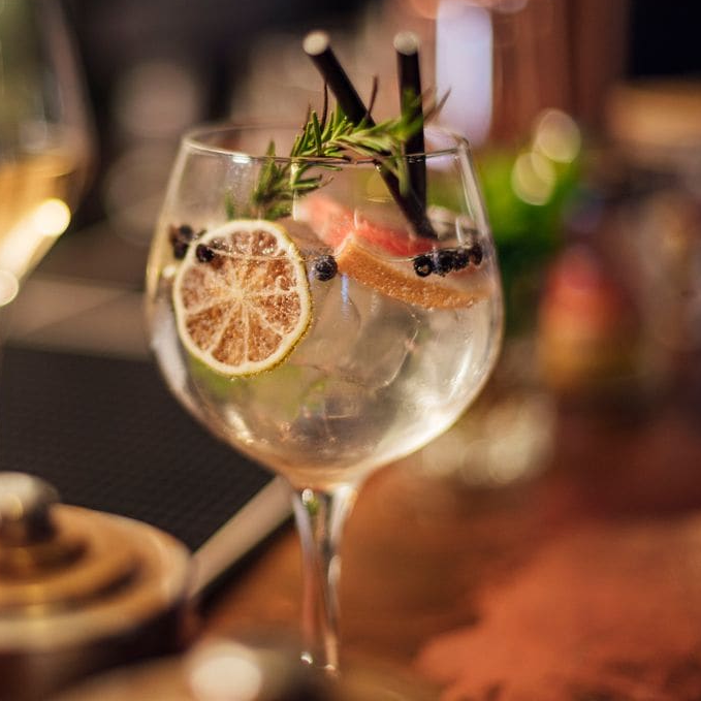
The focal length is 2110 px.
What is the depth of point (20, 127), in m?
0.90
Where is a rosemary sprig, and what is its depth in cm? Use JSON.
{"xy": [335, 147], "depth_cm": 64.0}
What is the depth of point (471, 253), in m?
0.66
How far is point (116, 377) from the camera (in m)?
1.09
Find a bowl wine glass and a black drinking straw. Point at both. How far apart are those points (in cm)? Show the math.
Bowl wine glass: at (321, 318), depth ≈ 63.6 cm
Black drinking straw: at (358, 117), depth ≈ 64.6 cm
Gap across the image ≈ 6.3 cm
Depth gap = 64.6 - 63.6 = 1.0 cm
Distance = √(gap across the image² + depth gap²) = √(6.3² + 1.0²) = 6.4 cm
